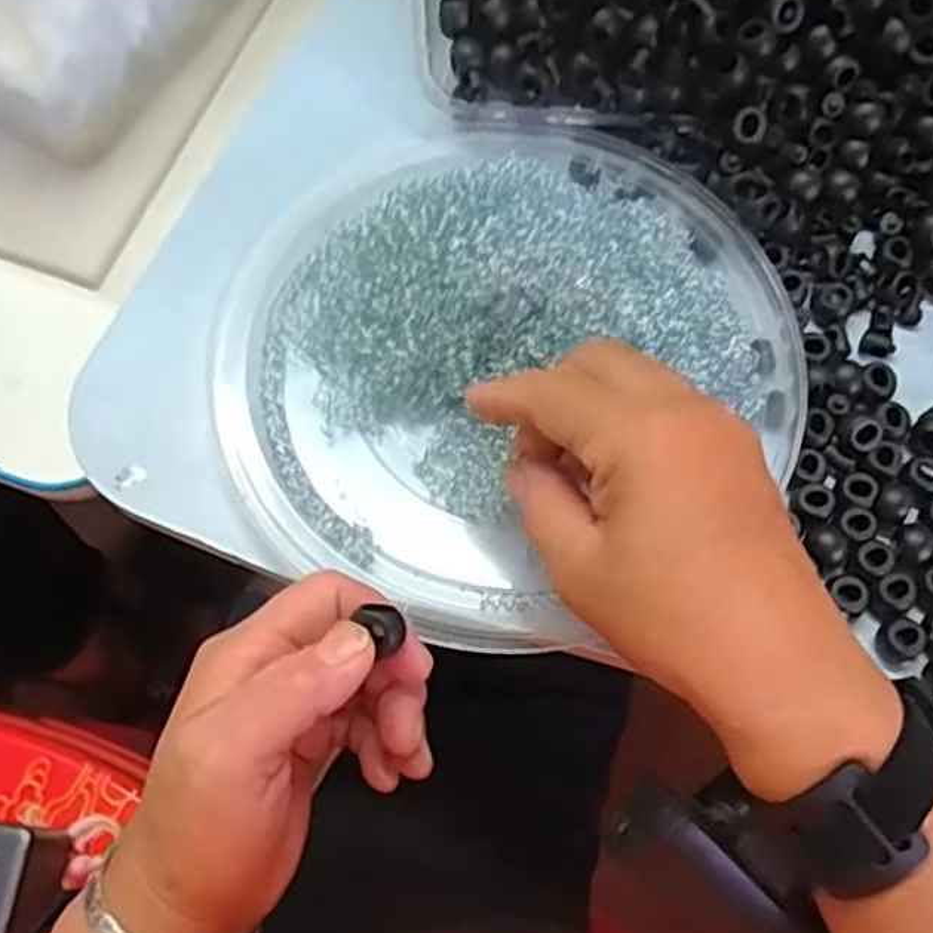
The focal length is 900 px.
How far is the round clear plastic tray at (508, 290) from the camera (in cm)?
36.3
